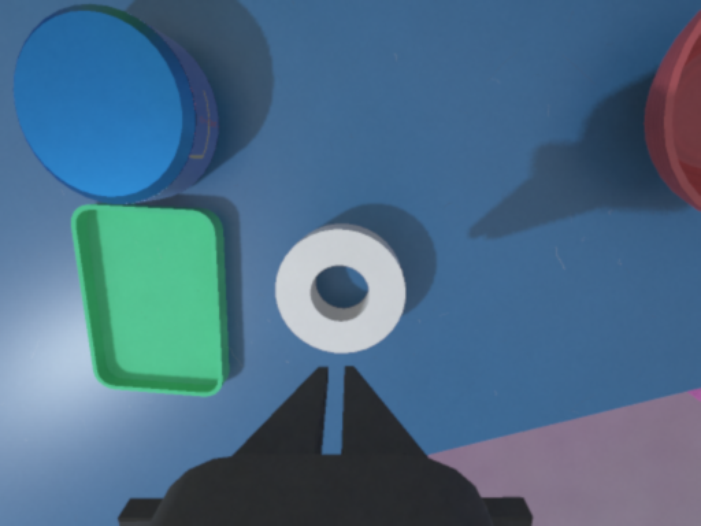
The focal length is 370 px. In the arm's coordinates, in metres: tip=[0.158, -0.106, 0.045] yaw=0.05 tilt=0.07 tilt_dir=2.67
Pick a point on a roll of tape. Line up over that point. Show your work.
Roll of tape: pixel (327, 318)
Going straight down, the gripper lands at: (348, 305)
Offset right in the image ≈ -0.010 m
Offset up in the image ≈ 0.000 m
Image right, in the arm's axes = (cos(yaw), sin(yaw)) = (cos(0.05), sin(0.05)) = (0.999, 0.050)
Image up, in the arm's axes = (-sin(yaw), cos(yaw)) = (-0.050, 0.999)
Move = offset right · image right + offset up · image up = -0.010 · (0.999, 0.050) + 0.000 · (-0.050, 0.999) = (-0.010, -0.001) m
New position = tip + move = (0.158, -0.106) + (-0.010, -0.001) = (0.148, -0.107) m
Length of the move = √((-0.010)² + (-0.001)²) = 0.010 m
Already lined up (within 0.02 m)? 0.010 < 0.02, so yes
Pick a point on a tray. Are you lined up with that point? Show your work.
Tray: pixel (154, 296)
Going straight down, the gripper lands at: (348, 305)
Offset right in the image ≈ -0.116 m
Offset up in the image ≈ 0.006 m
Image right, in the arm's axes = (cos(yaw), sin(yaw)) = (cos(0.05), sin(0.05)) = (0.999, 0.050)
Image up, in the arm's axes = (-sin(yaw), cos(yaw)) = (-0.050, 0.999)
Move = offset right · image right + offset up · image up = -0.116 · (0.999, 0.050) + 0.006 · (-0.050, 0.999) = (-0.116, 0.000) m
New position = tip + move = (0.158, -0.106) + (-0.116, 0.000) = (0.042, -0.106) m
Length of the move = √((-0.116)² + 0.000²) = 0.116 m
Lined up (within 0.02 m)? 0.116 ≥ 0.02, so no
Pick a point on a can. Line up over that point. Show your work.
Can: pixel (114, 106)
Going straight down, the gripper lands at: (348, 305)
Offset right in the image ≈ -0.101 m
Offset up in the image ≈ 0.107 m
Image right, in the arm's axes = (cos(yaw), sin(yaw)) = (cos(0.05), sin(0.05)) = (0.999, 0.050)
Image up, in the arm's axes = (-sin(yaw), cos(yaw)) = (-0.050, 0.999)
Move = offset right · image right + offset up · image up = -0.101 · (0.999, 0.050) + 0.107 · (-0.050, 0.999) = (-0.106, 0.102) m
New position = tip + move = (0.158, -0.106) + (-0.106, 0.102) = (0.052, -0.004) m
Length of the move = √((-0.106)² + 0.102²) = 0.147 m
Already lined up (within 0.02 m)? 0.147 ≥ 0.02, so no
